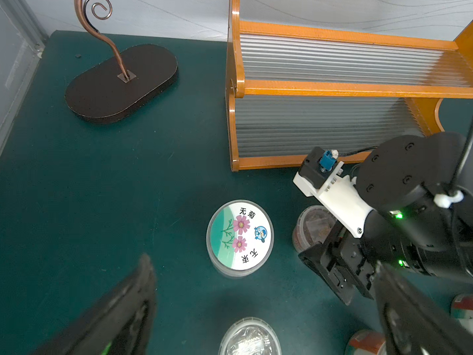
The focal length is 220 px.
[INFO] end effector to the container seen at <312, 227> axial: 17.9 cm.
[INFO] the container seen at <312, 227> left/right of gripper: Right.
